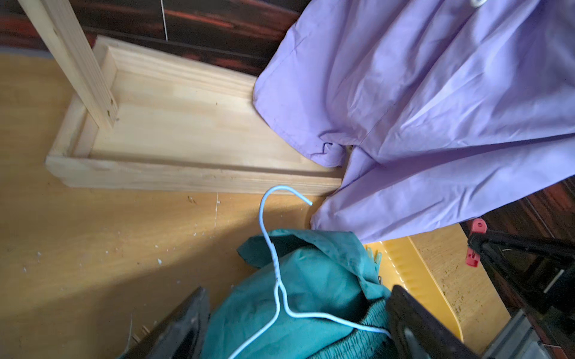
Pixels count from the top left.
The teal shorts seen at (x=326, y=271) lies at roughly 23.9 cm from the camera.
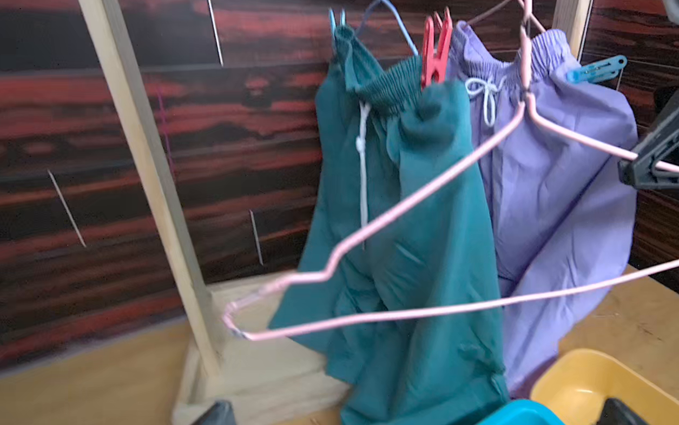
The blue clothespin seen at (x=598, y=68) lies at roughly 31.7 cm from the camera.
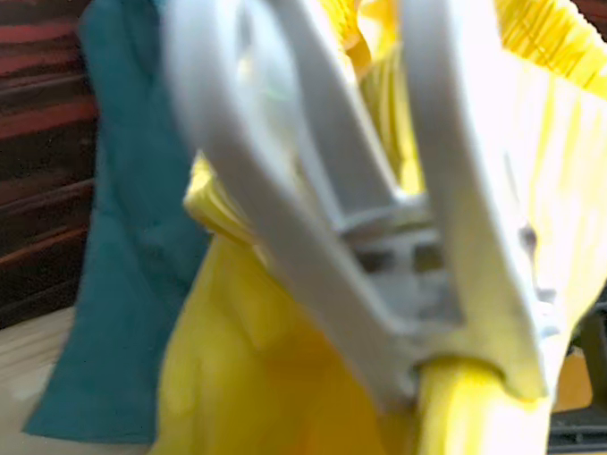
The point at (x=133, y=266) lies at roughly 61.9 cm from the camera.
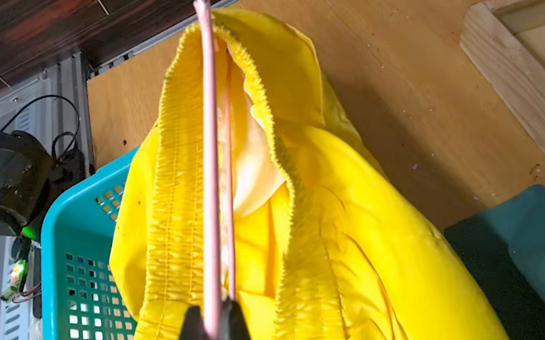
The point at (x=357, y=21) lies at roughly 51.1 cm from the camera.
